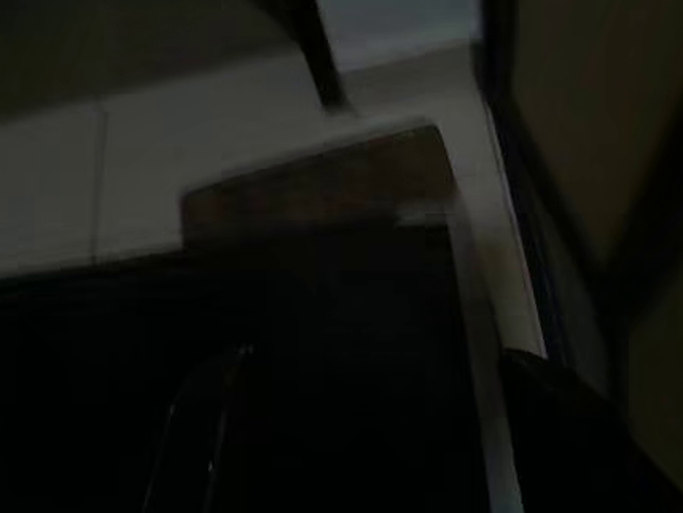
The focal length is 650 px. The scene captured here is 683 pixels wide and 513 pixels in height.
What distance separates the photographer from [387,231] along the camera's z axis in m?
0.89

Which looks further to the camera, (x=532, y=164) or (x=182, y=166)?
(x=182, y=166)

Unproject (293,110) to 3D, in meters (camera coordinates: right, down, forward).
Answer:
(-0.075, -0.224, 1.008)

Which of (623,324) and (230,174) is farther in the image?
(230,174)

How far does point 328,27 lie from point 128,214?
0.41m

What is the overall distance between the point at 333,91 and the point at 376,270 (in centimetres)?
27.6

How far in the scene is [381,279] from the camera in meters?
0.86

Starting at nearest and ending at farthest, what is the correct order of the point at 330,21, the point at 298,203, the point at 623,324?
the point at 623,324
the point at 330,21
the point at 298,203

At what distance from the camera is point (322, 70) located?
0.92m

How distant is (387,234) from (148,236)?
35.9 centimetres

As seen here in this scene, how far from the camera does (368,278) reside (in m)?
0.86

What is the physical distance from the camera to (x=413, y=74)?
0.91 metres

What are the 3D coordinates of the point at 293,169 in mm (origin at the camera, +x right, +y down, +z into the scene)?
(-72, -127, 959)

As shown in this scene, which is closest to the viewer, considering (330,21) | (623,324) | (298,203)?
(623,324)

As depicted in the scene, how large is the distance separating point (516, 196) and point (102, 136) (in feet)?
2.20

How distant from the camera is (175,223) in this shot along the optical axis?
0.96 meters

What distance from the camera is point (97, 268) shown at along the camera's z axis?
3.127ft

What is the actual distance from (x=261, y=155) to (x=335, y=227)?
17.6cm

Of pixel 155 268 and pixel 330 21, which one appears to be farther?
pixel 155 268

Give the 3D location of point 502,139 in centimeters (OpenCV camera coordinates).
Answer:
(22.2, -16.2, 91.4)

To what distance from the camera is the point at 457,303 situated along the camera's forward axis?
829 mm

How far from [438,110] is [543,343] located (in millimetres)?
374

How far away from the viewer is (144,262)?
942 mm
